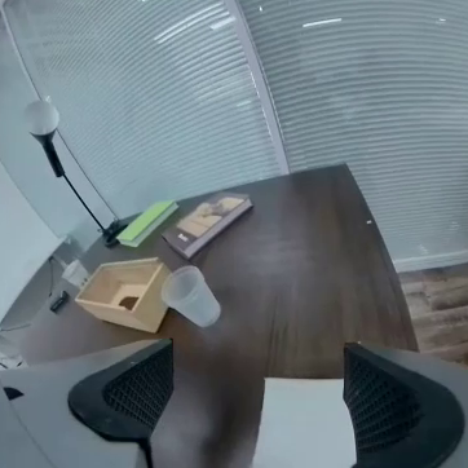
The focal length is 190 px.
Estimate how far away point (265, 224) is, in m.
0.478
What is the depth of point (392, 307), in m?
0.235
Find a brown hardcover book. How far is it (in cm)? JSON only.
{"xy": [221, 210], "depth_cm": 53.5}
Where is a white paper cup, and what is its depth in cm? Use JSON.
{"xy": [195, 292], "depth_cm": 26.3}
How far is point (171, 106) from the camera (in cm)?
64.3
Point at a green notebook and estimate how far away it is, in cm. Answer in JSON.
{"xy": [158, 212], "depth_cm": 70.9}
